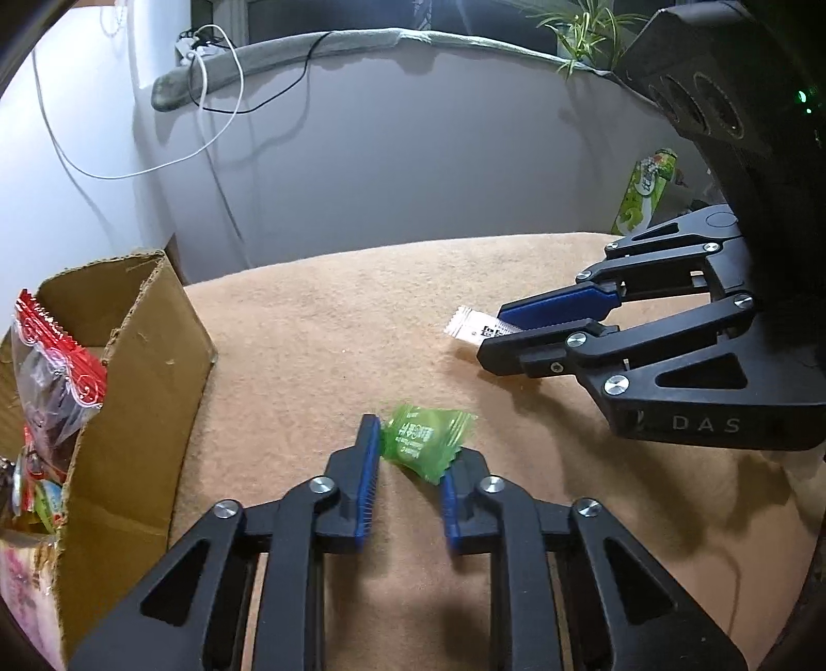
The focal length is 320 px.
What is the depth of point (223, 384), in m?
0.13
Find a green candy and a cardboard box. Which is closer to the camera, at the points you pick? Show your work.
Green candy: pixel (425, 441), depth ~ 10.6 cm
Cardboard box: pixel (140, 371), depth ~ 8.2 cm
Depths: 8.2 < 10.6
Closer to the camera: cardboard box
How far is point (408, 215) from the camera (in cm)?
60.9
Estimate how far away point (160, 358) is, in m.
0.10
